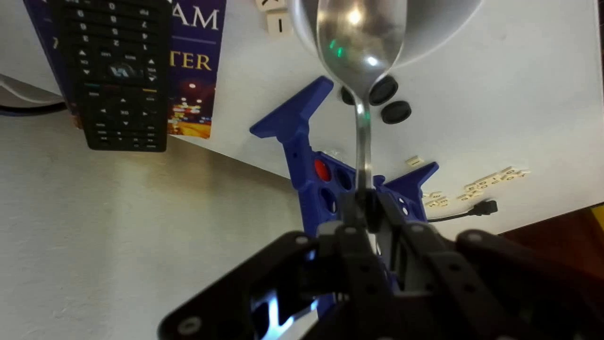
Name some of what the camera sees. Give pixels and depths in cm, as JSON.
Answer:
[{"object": "book", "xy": [196, 94], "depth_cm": 26.2}, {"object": "silver spoon", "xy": [361, 42], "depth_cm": 14.3}, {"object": "black remote", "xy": [118, 75], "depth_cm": 20.3}, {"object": "white mug", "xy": [436, 30], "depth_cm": 14.9}]

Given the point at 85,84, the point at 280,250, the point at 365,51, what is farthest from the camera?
the point at 85,84

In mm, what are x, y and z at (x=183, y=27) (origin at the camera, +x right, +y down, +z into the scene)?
(-73, -88, 212)

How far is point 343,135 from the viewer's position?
1.305 ft

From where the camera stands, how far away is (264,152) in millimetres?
400

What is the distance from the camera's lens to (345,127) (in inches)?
15.08

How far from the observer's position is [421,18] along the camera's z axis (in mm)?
146

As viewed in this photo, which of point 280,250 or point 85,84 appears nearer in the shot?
point 280,250

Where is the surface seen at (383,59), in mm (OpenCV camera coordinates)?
(34, -48, 146)

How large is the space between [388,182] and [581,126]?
258mm

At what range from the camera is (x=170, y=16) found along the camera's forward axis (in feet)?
0.58

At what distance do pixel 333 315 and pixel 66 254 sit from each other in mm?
278

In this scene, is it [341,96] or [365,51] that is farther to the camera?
[341,96]

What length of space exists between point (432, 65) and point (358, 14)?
0.20 metres

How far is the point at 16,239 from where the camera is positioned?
259mm

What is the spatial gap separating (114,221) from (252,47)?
0.20 meters

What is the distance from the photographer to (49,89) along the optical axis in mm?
274

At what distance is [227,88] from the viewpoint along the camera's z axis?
30.1 centimetres
